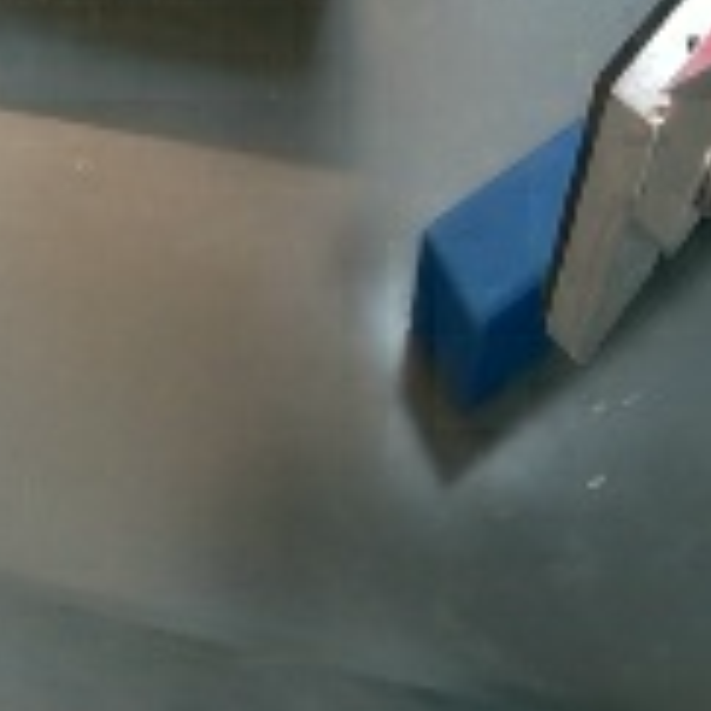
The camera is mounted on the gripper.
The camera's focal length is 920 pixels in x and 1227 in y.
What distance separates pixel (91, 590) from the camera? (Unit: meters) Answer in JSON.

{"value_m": 0.192}

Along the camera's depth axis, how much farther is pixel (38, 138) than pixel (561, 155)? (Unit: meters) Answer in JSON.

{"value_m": 0.035}

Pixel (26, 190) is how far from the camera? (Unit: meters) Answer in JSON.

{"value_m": 0.222}

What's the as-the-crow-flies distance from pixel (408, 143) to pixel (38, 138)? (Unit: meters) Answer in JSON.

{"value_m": 0.094}

